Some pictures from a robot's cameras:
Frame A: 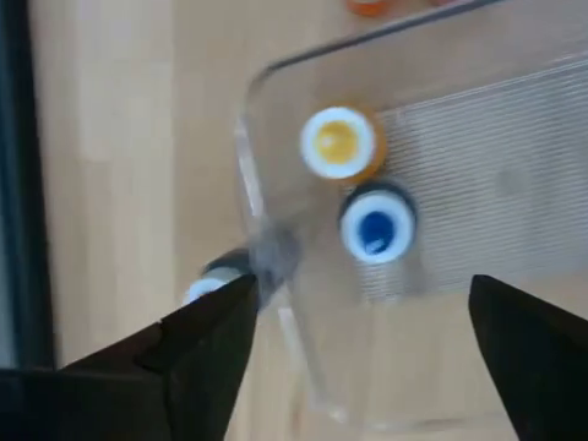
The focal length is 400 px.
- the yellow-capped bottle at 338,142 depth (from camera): 14.9 centimeters
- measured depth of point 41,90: 28.9 centimeters
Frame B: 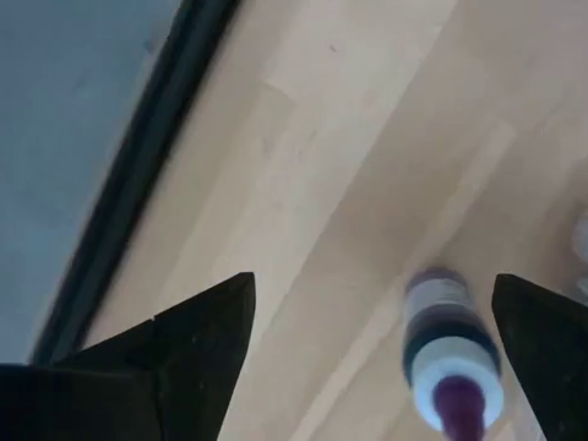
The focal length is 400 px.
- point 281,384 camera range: 23.8 centimeters
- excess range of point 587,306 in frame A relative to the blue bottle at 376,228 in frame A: 6.9 centimeters
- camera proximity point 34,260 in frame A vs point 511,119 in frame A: point 511,119 in frame A
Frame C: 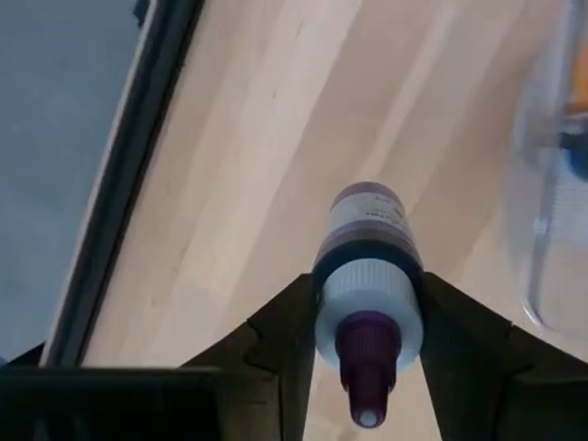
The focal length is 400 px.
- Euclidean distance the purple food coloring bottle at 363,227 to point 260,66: 20.2 centimeters
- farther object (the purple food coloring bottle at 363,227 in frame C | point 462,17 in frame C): point 462,17 in frame C
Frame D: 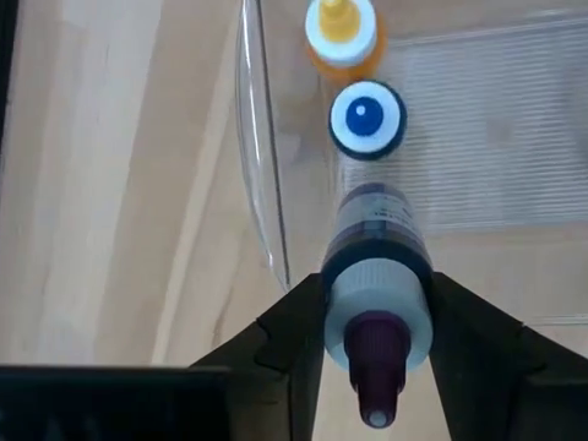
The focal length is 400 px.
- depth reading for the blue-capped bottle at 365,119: 15.6 centimeters
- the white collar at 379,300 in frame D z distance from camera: 9.1 centimeters
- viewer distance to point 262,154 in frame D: 26.8 centimeters
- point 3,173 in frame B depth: 106.1 centimeters
